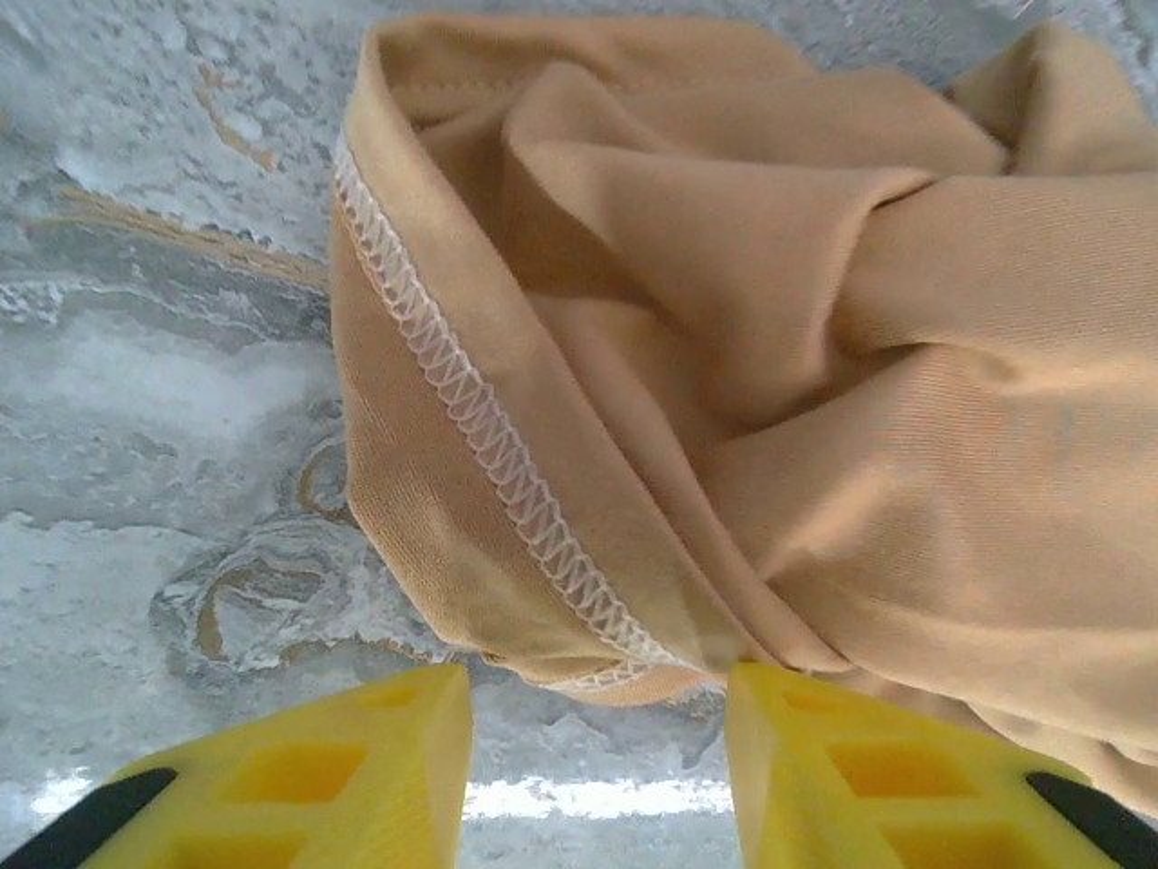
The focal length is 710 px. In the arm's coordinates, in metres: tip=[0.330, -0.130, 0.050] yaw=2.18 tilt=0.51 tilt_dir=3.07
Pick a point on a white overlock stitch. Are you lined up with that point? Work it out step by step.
White overlock stitch: at (480, 426)
Where the gripper would land: (569, 668)
Offset right in the picture ≈ -0.014 m
Offset up in the picture ≈ 0.036 m
Picture right, in the arm's axes = (cos(yaw), sin(yaw)) = (cos(2.18), sin(2.18)) = (-0.572, 0.820)
Picture up, in the arm's axes = (-sin(yaw), cos(yaw)) = (-0.820, -0.572)
Move = offset right × picture right + offset up × picture up = -0.014 × (-0.572, 0.820) + 0.036 × (-0.820, -0.572) = (-0.022, -0.032) m
Goal = tip + move = (0.330, -0.130) + (-0.022, -0.032) = (0.308, -0.162) m
Length of the move = √((-0.022)² + (-0.032)²) = 0.039 m
Lined up (within 0.02 m)? 0.039 ≥ 0.02, so no
